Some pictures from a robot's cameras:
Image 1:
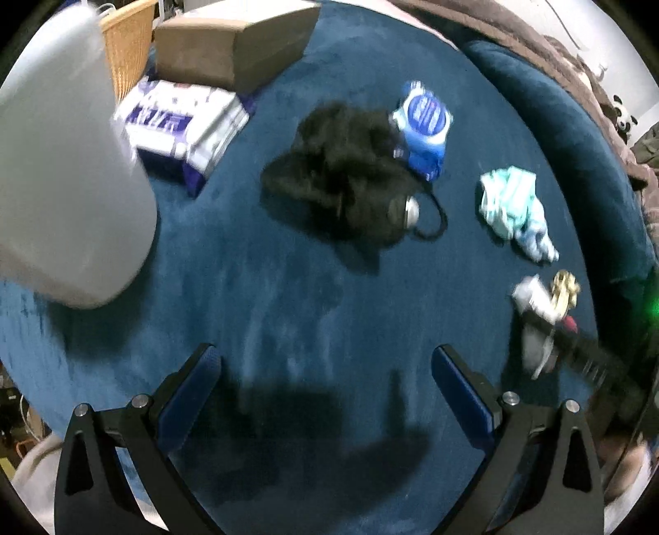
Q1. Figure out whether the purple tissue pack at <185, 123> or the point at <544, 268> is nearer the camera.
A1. the purple tissue pack at <185, 123>

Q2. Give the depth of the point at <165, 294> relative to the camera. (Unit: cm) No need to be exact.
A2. around 12cm

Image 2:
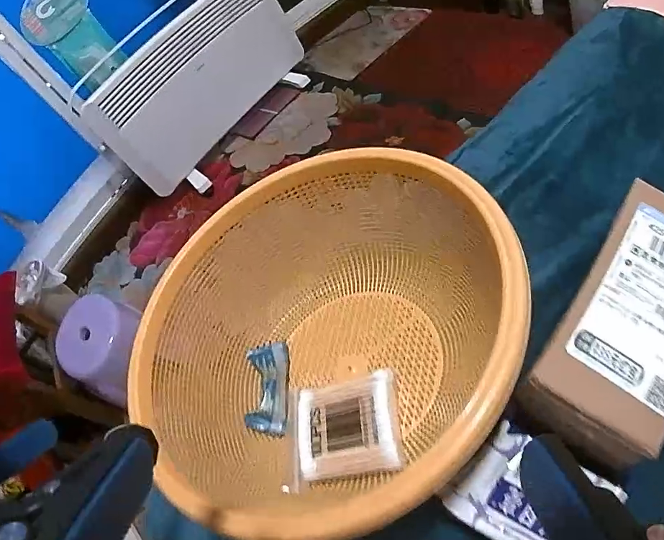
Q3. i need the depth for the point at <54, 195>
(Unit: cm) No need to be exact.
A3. around 131cm

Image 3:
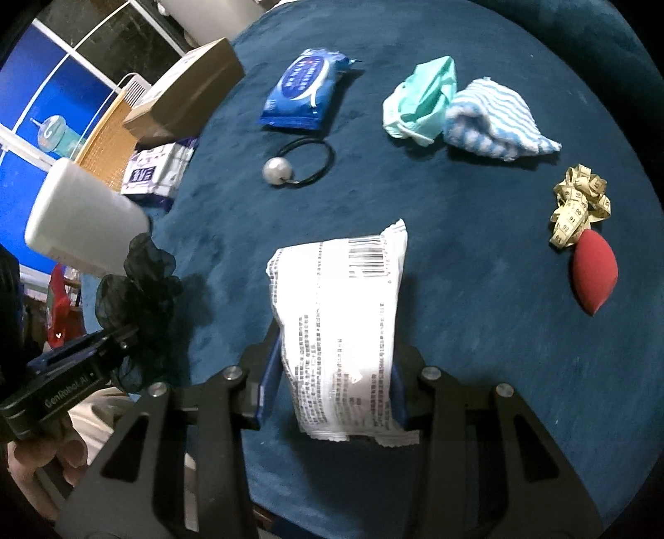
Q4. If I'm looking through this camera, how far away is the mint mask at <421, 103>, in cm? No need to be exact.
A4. around 14cm

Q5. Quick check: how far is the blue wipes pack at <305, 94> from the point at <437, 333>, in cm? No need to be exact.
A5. around 22cm

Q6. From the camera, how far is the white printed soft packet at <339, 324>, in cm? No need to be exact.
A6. around 9cm

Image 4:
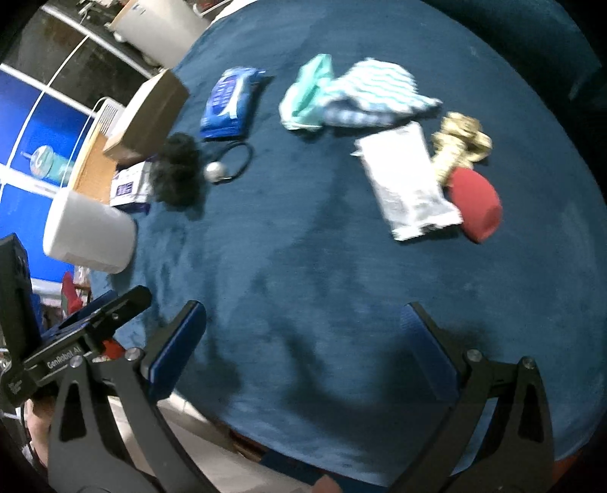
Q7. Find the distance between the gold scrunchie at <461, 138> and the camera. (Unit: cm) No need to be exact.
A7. around 14cm

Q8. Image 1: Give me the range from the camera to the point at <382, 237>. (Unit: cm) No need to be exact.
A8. around 13cm

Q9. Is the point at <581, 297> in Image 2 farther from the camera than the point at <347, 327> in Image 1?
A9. yes

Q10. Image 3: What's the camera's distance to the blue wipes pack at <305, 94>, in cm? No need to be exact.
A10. around 19cm

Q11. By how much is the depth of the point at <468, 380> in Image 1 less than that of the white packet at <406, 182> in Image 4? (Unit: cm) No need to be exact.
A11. 7cm

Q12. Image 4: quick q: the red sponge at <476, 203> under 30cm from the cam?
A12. yes

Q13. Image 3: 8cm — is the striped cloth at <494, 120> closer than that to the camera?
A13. no

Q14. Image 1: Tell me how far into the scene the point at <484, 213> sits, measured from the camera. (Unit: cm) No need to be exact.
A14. around 20cm

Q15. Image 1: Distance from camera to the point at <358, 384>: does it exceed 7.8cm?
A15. yes

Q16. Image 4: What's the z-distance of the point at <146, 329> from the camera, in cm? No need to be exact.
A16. around 24cm

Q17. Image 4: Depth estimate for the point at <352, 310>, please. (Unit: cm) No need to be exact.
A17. around 17cm

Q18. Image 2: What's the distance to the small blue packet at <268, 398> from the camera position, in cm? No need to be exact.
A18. around 33cm

